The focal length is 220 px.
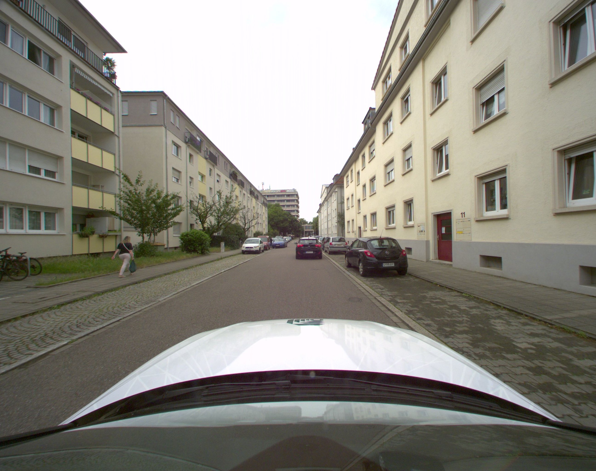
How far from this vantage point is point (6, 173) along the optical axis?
983 centimetres

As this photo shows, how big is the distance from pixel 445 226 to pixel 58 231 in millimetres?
19964

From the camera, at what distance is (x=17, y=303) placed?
555 centimetres

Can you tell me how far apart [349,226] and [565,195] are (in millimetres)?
25089

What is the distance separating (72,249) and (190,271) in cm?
796

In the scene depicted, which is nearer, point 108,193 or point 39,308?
point 39,308

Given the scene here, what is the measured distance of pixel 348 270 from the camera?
402 inches

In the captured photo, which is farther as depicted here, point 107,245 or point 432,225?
point 107,245

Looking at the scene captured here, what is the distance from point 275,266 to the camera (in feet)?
37.6

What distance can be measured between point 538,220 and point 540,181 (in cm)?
98

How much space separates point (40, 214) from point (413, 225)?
19.6 metres

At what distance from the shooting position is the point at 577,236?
194 inches

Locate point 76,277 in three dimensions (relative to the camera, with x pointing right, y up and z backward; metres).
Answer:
(-8.19, -1.53, -8.10)

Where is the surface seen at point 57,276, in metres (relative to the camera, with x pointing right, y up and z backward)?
(-9.50, -1.63, -8.65)

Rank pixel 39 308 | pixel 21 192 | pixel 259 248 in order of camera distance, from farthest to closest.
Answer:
pixel 259 248
pixel 21 192
pixel 39 308

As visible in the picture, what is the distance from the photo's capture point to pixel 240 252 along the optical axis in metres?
22.7

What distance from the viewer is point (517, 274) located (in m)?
6.23

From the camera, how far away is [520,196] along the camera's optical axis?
6181 millimetres

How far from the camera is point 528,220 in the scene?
6.00 metres

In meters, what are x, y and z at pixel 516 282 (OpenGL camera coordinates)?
(5.83, -1.30, -6.08)

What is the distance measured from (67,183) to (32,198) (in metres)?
1.91

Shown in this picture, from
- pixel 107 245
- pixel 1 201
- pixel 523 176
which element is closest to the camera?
pixel 523 176

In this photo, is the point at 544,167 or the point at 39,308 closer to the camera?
the point at 39,308
